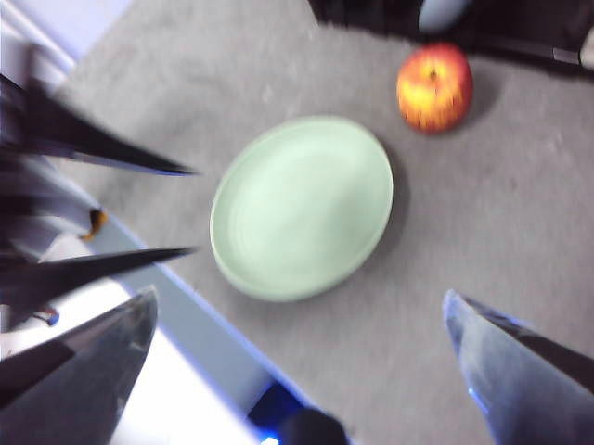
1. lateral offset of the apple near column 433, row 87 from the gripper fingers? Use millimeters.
The left/right displacement of the apple near column 433, row 87 relative to the tool tip is 115 mm right.
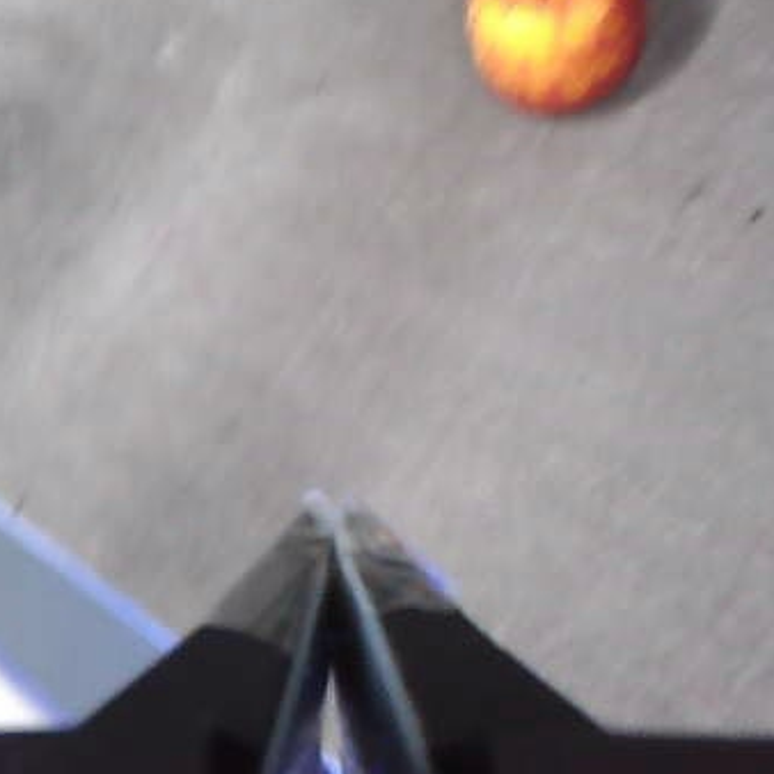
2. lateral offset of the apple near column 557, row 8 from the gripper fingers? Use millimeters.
The left/right displacement of the apple near column 557, row 8 relative to the tool tip is 85 mm right.
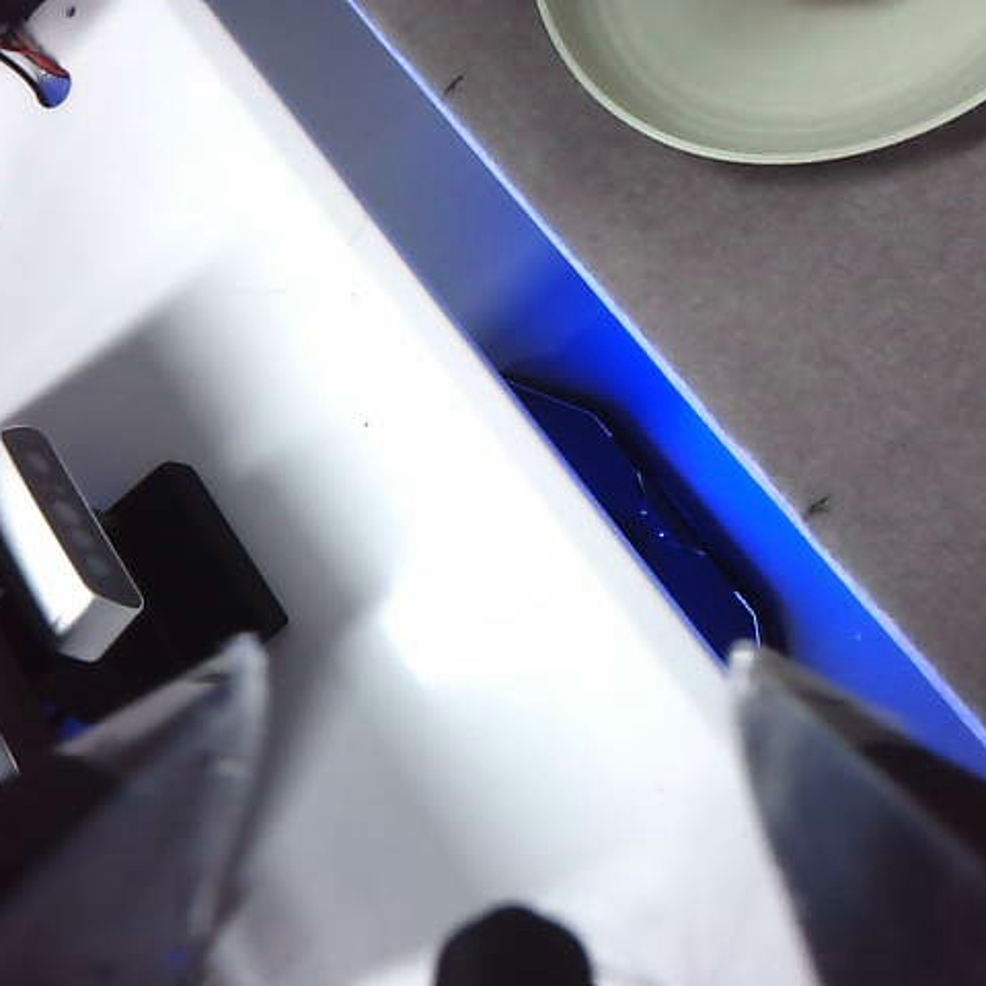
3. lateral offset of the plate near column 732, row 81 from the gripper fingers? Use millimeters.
The left/right displacement of the plate near column 732, row 81 relative to the tool tip is 84 mm right.
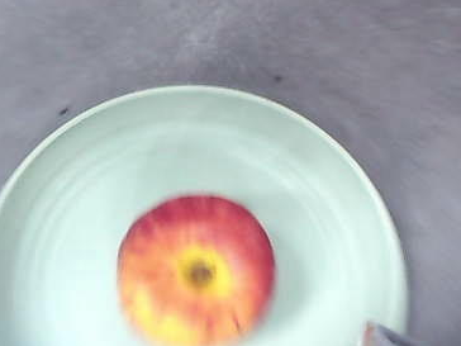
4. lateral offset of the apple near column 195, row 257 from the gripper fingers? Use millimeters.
The left/right displacement of the apple near column 195, row 257 relative to the tool tip is 11 mm right.
